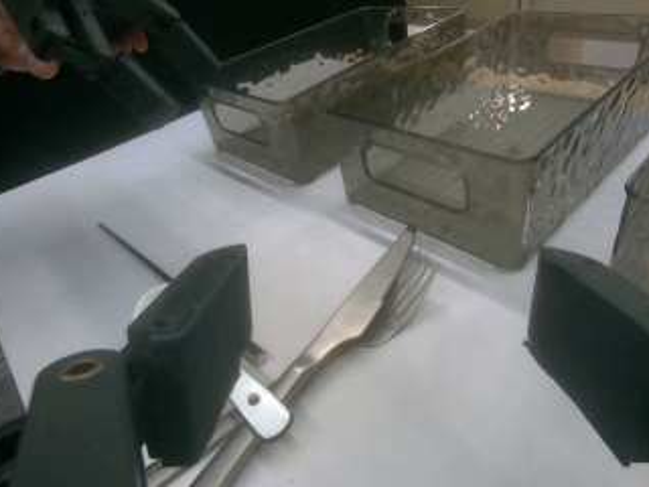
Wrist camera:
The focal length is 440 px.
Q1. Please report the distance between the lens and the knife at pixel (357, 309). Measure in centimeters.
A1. approx. 24.2 centimeters

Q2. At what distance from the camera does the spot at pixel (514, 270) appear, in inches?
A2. approx. 10.3 inches

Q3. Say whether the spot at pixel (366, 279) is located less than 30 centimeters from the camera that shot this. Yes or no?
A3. yes

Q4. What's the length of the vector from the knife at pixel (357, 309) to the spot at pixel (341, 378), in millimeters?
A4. approx. 38 millimeters

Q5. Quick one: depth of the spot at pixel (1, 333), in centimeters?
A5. approx. 31.2 centimeters

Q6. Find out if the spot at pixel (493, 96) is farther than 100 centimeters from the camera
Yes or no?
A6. no

